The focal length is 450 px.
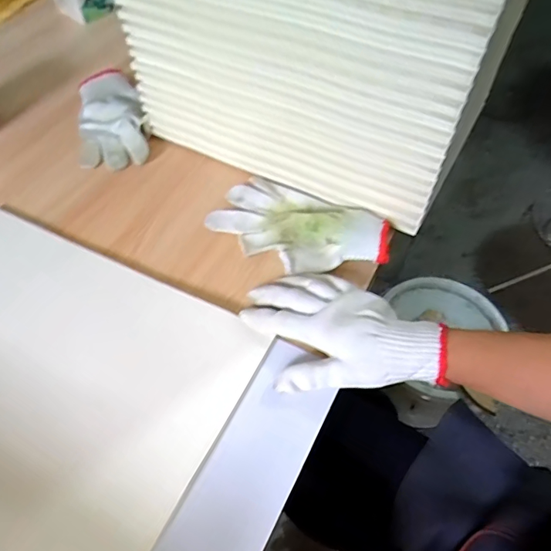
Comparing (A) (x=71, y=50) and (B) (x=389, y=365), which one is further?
(A) (x=71, y=50)

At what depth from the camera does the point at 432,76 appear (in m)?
0.363

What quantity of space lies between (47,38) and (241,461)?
78.4 cm

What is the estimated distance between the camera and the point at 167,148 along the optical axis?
591 mm

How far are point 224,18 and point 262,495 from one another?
1.408 feet

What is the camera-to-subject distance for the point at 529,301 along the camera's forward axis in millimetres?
1424

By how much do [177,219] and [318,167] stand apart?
0.552 ft

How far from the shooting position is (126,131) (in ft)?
1.923

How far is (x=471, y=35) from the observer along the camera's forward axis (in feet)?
1.092

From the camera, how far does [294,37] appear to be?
15.93 inches

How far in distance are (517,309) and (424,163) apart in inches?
47.17

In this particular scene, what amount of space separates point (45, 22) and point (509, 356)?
0.882 metres

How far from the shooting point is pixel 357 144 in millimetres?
453

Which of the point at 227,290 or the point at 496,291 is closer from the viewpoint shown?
the point at 227,290

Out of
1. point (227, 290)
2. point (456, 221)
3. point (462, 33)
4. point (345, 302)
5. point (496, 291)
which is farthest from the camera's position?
point (456, 221)

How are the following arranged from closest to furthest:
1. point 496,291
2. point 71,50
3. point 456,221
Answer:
point 71,50, point 496,291, point 456,221

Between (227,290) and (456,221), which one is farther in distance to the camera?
(456,221)

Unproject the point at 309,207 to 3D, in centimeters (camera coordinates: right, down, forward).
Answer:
(3.8, -7.7, 51.5)

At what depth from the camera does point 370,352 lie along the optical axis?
37.1 centimetres

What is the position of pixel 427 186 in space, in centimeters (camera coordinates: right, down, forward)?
(14.9, -8.7, 44.3)

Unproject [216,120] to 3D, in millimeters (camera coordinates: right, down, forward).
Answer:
(-69, -182, 532)

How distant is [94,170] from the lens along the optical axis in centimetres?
57.0

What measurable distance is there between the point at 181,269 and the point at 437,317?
1.818 feet
